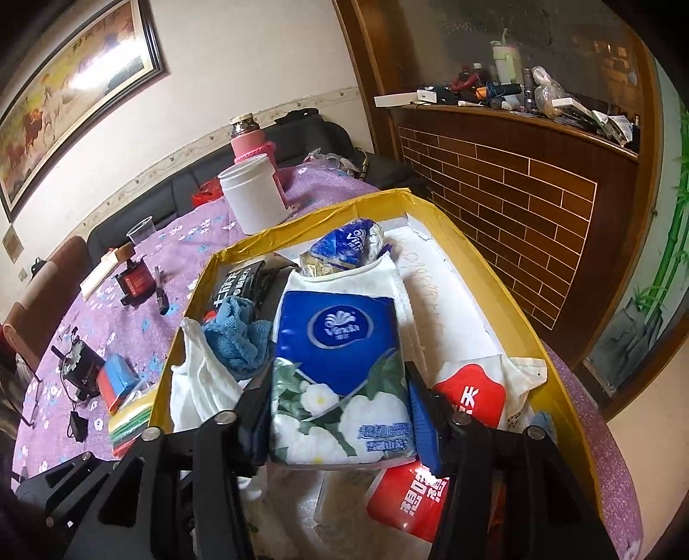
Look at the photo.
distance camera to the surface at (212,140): 1.31 metres
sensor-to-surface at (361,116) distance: 1.49 metres
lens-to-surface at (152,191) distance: 1.23 metres
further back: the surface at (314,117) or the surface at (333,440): The surface at (314,117)
